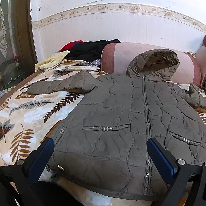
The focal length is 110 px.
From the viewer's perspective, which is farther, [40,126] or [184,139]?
[40,126]

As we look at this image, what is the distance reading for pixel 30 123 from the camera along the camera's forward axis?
0.346 meters

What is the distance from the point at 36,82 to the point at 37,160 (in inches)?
26.21

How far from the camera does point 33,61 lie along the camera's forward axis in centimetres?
105.7

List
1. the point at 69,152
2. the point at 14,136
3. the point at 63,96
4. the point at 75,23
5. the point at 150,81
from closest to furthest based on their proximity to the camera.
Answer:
1. the point at 69,152
2. the point at 14,136
3. the point at 63,96
4. the point at 150,81
5. the point at 75,23

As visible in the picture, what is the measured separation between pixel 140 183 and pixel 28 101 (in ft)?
1.875

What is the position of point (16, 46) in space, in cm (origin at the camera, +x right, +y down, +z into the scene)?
(-90.3, -60.8, 75.6)

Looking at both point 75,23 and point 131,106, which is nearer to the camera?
point 131,106

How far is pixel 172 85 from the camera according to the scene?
1.769 ft

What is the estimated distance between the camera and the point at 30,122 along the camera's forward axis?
0.353 m

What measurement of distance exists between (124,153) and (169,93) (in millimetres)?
400

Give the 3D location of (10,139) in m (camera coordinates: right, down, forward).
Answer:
(-0.341, 0.130, 0.279)

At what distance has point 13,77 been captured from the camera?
84.7cm

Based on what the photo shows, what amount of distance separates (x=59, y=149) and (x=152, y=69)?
0.634 meters

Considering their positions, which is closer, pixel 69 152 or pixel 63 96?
pixel 69 152

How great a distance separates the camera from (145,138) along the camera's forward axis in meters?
0.274

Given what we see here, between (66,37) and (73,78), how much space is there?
73.5 centimetres

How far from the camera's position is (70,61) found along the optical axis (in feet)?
2.638

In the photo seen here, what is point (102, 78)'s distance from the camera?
1.920ft

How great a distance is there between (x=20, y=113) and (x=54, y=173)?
336mm

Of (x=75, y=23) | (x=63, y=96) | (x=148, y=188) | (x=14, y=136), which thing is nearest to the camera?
(x=148, y=188)

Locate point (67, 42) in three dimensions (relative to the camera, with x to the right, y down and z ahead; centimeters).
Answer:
(-37.0, -64.5, 99.1)

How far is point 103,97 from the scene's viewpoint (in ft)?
1.419
